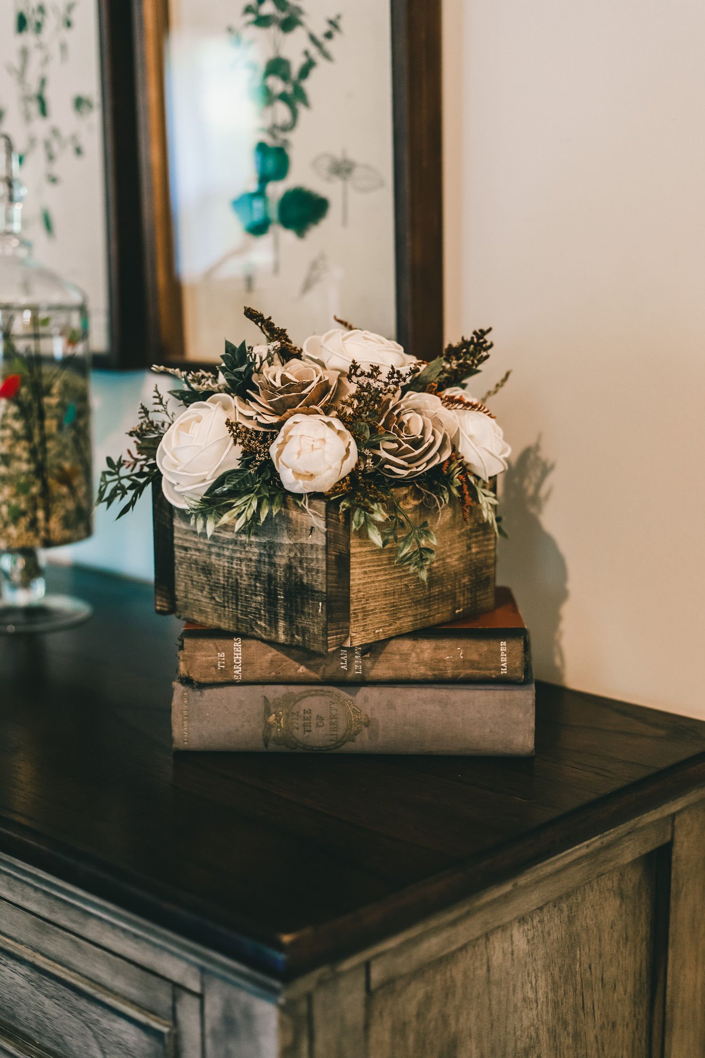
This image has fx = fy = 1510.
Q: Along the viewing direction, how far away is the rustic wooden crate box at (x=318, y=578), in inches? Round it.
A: About 34 in from the camera.
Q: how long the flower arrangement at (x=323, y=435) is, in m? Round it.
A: Looks like 0.23 m.
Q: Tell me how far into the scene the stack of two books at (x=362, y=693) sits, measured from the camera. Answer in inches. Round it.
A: About 36 in.
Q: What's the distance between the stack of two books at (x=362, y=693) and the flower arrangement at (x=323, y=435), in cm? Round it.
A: Close to 17 cm.
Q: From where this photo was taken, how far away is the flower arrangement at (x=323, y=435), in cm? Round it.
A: Approximately 84 cm.
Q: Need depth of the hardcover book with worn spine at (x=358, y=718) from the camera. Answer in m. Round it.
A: It's 0.91 m away.
